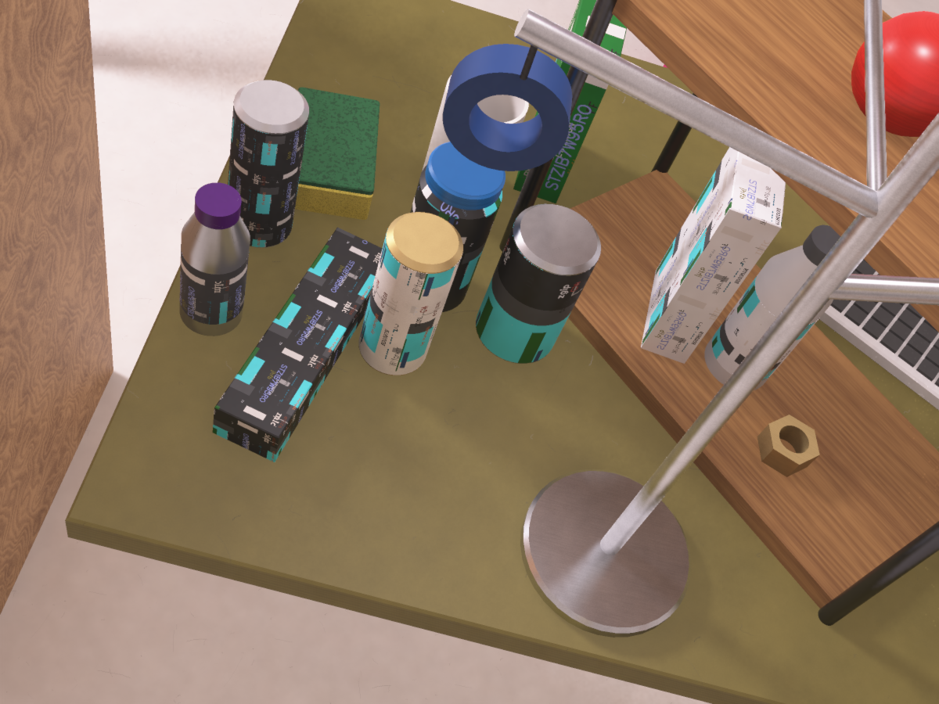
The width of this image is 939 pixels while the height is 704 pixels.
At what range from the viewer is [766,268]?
30.80 inches

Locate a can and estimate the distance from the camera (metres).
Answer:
[537,282], 0.756 metres

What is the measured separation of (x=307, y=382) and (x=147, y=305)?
1.212m

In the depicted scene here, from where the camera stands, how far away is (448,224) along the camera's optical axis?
2.377 feet

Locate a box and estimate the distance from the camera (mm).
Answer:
(299, 348), 758 mm

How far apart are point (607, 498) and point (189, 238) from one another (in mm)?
347

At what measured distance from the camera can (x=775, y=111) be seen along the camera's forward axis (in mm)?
657

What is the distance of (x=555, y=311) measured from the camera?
78.3 centimetres

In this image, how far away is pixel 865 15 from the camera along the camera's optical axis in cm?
53.4

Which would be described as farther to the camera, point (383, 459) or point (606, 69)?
point (383, 459)

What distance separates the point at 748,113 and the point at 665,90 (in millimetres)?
241

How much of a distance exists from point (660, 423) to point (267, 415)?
0.312m

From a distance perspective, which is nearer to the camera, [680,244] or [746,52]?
[746,52]

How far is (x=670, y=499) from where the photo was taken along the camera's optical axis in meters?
0.802

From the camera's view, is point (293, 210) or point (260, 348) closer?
point (260, 348)

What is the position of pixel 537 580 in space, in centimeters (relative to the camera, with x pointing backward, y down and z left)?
(-72.5, 15.6, -4.7)

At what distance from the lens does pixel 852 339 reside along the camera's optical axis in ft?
3.061

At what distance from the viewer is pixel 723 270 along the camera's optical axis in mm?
766

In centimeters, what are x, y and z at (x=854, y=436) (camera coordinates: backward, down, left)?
(-85.6, 6.8, -31.1)
